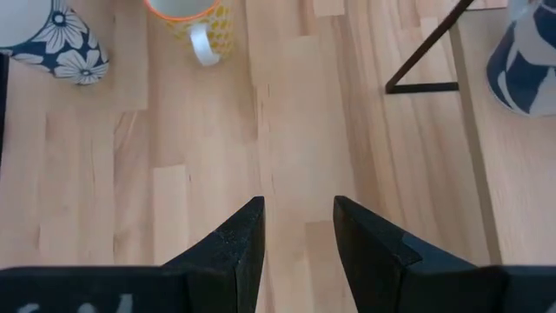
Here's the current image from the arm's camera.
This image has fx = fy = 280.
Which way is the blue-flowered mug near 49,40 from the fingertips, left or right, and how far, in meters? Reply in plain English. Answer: To line the gripper up with the blue-flowered mug near 49,40, it needs to move 0.24 m left.
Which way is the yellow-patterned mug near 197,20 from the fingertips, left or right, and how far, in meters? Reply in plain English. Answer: To line the gripper up with the yellow-patterned mug near 197,20, it needs to move 0.09 m left.
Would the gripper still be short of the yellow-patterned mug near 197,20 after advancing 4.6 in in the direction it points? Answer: Yes
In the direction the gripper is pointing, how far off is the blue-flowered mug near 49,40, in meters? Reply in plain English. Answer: Only counting the approach direction, the blue-flowered mug near 49,40 is forward of the fingertip plane by 0.21 m.
